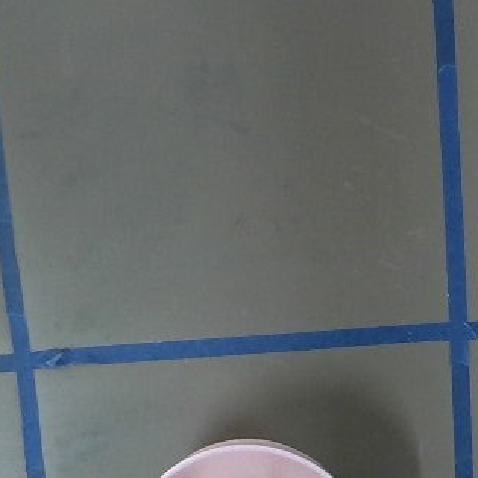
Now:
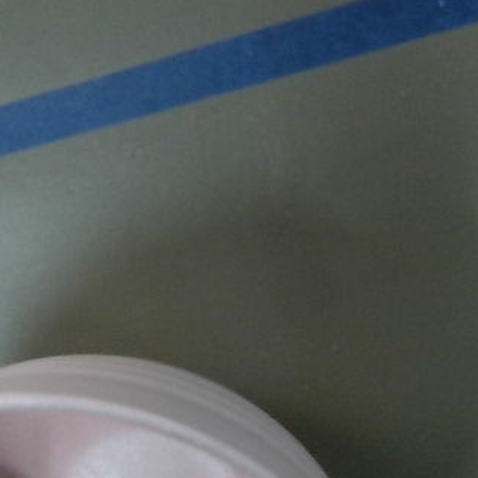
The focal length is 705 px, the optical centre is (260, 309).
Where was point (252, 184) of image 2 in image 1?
[327, 384]
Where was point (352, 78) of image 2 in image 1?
[373, 352]
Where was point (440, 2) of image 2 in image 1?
[408, 333]
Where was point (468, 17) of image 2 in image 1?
[417, 340]
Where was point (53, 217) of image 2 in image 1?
[243, 383]
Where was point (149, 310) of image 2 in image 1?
[272, 428]
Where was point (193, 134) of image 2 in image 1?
[308, 361]
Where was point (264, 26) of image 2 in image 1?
[344, 328]
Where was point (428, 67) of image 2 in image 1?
[401, 354]
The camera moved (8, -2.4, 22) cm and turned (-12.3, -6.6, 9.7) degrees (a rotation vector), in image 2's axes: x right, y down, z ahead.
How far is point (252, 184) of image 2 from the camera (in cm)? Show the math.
Same point in image 1: (327, 384)
Lens distortion: small
Corrected for the turn = (327, 384) rotated by (12.3, 6.6, -9.7) degrees = (409, 213)
Parallax in x = 409 - 252 = 157 px
Pixels from centre = 409 - 260 = 149 px
Depth = (focal length * move right - pixels from centre * move ahead) / parallax = (705 * 8 - 149 * 22) / 157 = (5640 - 3278) / 157 = 2362 / 157 = 15.0 cm
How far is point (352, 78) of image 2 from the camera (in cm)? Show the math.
Same point in image 1: (373, 352)
Lens distortion: small
Corrected for the turn = (373, 352) rotated by (12.3, 6.6, -9.7) degrees = (453, 172)
Parallax in x = 453 - 352 = 101 px
Pixels from centre = 453 - 260 = 193 px
Depth = (focal length * move right - pixels from centre * move ahead) / parallax = (705 * 8 - 193 * 22) / 101 = (5640 - 4246) / 101 = 1394 / 101 = 13.8 cm
